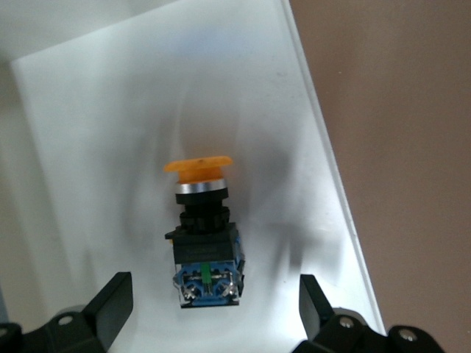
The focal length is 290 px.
Measure the sideways offset of the button at pixel (204, 235) from the jaws. Report lengths in cm. Use signs: + is right. -0.7
Where does the button at pixel (204, 235) lie vertically with respect to the gripper's line of approach, according to the wrist camera in cm? Count up as positive. 3.0
Could you estimate how far the button at pixel (204, 235) is from the camera in cm? 15.2
